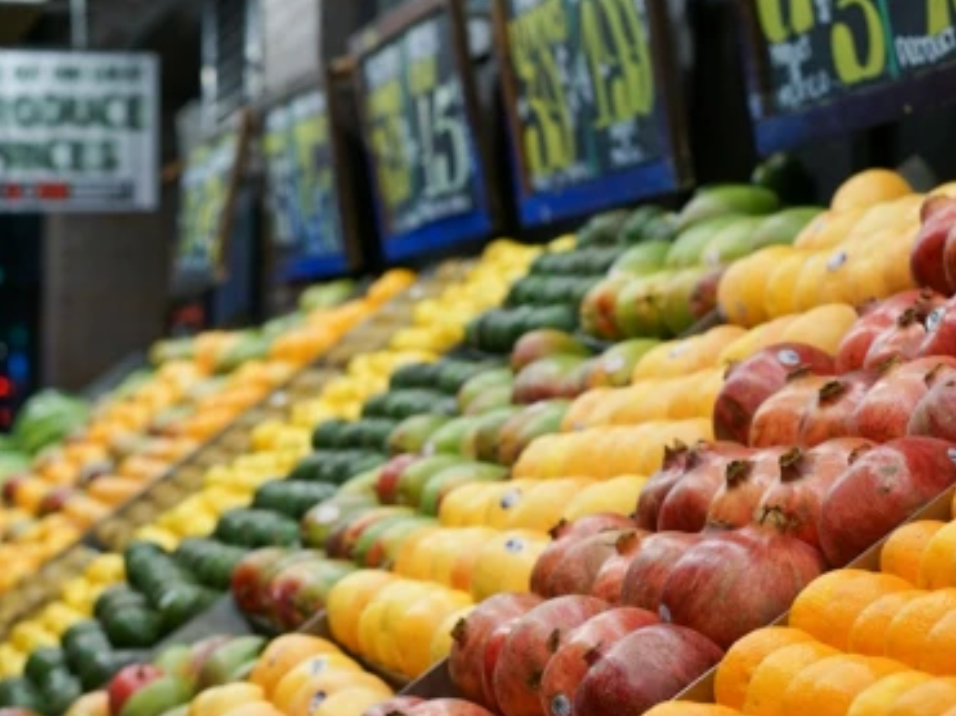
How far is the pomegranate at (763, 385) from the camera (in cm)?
320.7
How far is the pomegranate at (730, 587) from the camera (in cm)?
243.6
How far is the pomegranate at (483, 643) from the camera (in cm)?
291.6
